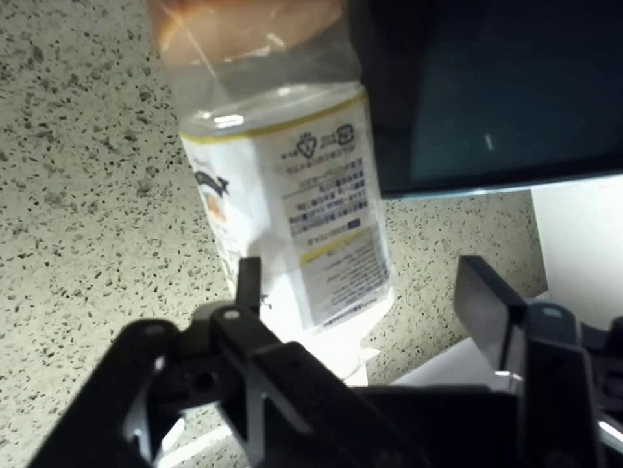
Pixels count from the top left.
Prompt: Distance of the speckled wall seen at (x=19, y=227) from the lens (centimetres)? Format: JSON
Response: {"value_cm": 25}

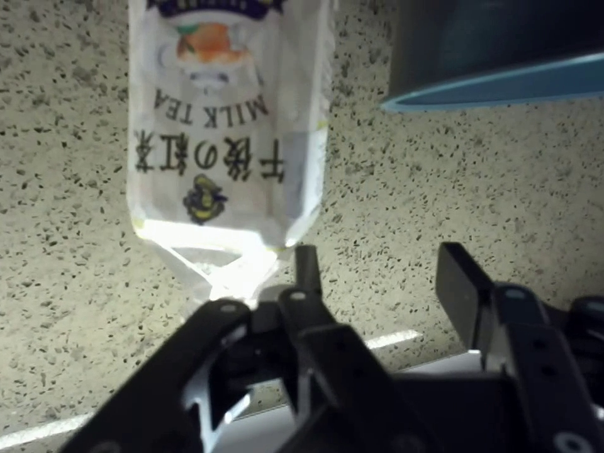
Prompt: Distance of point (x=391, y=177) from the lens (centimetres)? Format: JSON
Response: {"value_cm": 31}

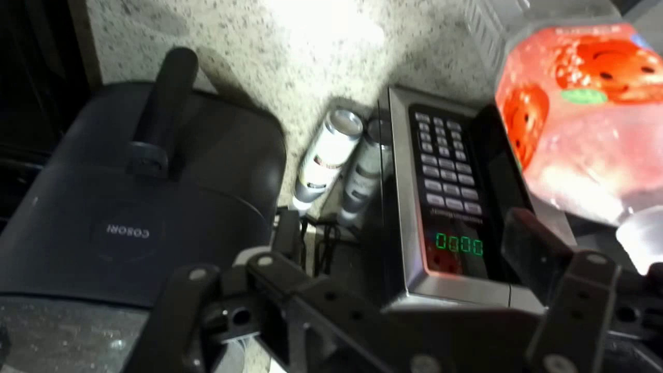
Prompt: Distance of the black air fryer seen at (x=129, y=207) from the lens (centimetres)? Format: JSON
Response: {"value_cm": 37}

